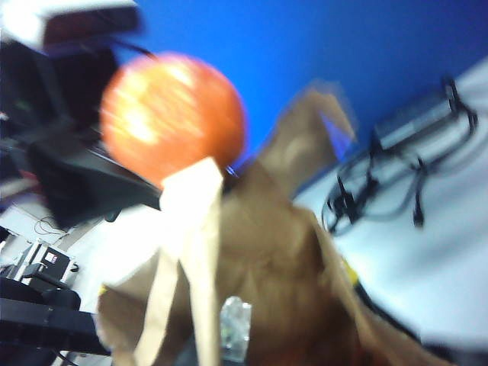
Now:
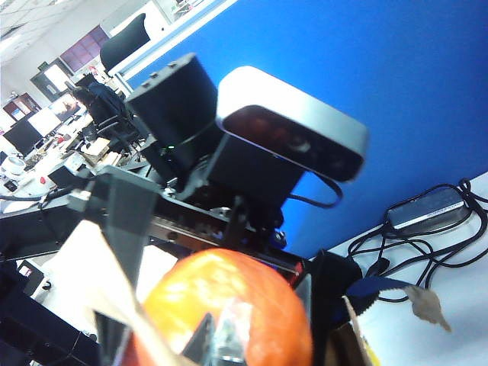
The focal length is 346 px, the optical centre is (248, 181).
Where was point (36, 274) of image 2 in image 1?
[62, 259]
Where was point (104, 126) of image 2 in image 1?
hidden
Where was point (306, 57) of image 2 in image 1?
out of view
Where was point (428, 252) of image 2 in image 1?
[418, 166]
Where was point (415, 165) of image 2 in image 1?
[396, 76]
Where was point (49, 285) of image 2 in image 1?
[76, 267]
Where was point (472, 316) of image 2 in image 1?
[464, 219]
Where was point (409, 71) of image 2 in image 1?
out of view
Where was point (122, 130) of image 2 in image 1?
hidden
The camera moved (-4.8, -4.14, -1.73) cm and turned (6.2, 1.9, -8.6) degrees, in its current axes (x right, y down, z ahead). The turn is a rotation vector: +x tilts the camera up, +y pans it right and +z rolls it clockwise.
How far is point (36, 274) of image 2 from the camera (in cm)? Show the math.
Same point in image 1: (62, 259)
Lens distortion: small
Corrected for the turn = (62, 259) rotated by (-6.2, -1.9, 8.6) degrees = (29, 270)
Shift in x = 29 − 36 = -7 px, too small to triangulate
Depth ≈ 274.6 cm
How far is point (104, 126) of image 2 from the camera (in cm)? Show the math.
Same point in image 1: hidden, so can't triangulate
Depth ≈ 335.1 cm
